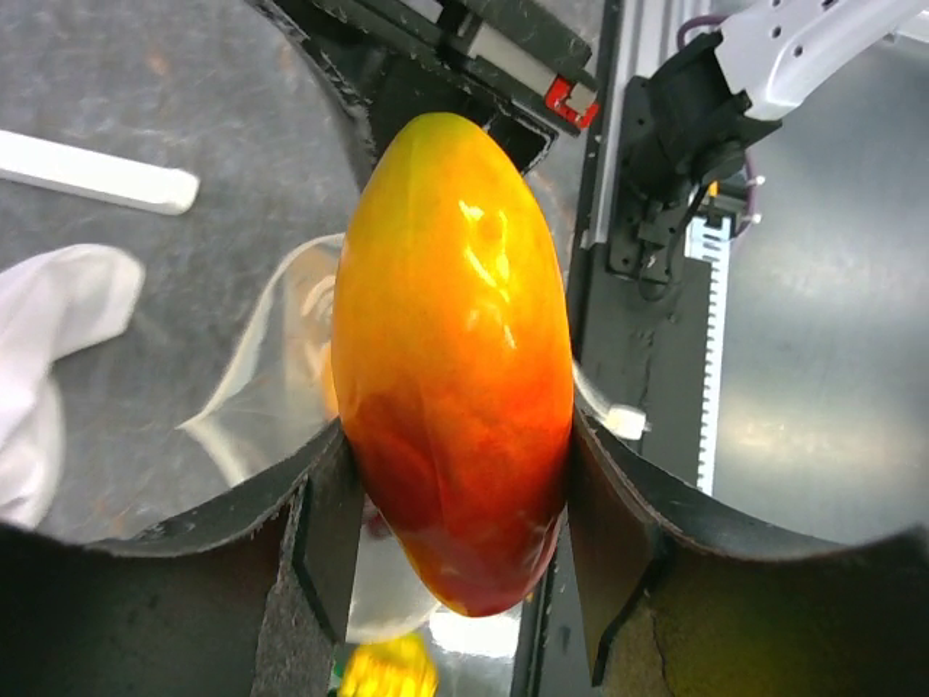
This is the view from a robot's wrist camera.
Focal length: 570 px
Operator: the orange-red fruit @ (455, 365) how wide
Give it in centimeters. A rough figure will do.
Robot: ~5 centimeters
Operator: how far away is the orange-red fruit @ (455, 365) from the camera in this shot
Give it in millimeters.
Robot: ~101 millimeters
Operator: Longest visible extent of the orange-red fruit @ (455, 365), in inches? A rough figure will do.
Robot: ~5 inches
